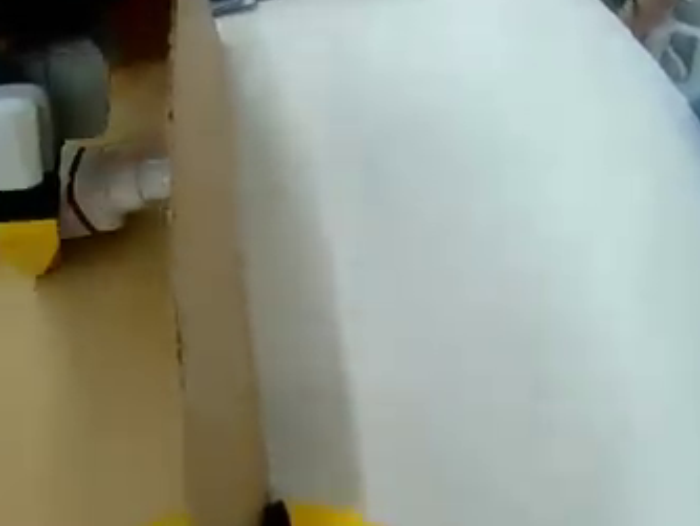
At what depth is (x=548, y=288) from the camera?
0.507 feet

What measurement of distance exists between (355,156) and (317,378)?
0.092 meters

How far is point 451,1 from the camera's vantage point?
251mm

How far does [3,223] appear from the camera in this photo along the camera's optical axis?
0.100 meters

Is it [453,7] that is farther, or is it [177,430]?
[453,7]

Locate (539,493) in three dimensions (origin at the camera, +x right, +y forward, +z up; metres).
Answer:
(0.066, 0.120, -0.071)

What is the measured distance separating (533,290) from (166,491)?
5.58 inches

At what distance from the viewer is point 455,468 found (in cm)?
12.4

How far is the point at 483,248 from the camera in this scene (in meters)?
0.161

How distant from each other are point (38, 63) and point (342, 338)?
4.86 inches

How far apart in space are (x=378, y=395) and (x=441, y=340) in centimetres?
2.8

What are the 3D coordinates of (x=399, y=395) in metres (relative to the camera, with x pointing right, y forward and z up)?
(0.016, 0.134, -0.041)

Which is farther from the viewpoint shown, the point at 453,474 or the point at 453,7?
the point at 453,7

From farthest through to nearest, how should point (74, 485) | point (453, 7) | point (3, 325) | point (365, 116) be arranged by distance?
point (453, 7) → point (365, 116) → point (3, 325) → point (74, 485)

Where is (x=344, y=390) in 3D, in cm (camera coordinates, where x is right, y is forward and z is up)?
(-0.1, 13.4, -4.0)

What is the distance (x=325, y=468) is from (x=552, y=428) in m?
0.077

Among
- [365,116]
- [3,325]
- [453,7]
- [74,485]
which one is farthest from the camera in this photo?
[453,7]

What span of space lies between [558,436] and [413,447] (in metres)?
0.052

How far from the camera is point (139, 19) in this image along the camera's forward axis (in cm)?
17.9

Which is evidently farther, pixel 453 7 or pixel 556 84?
pixel 453 7

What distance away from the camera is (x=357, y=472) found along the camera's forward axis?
4.82 inches

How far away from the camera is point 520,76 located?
214 mm

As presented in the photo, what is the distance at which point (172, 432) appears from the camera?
119 millimetres
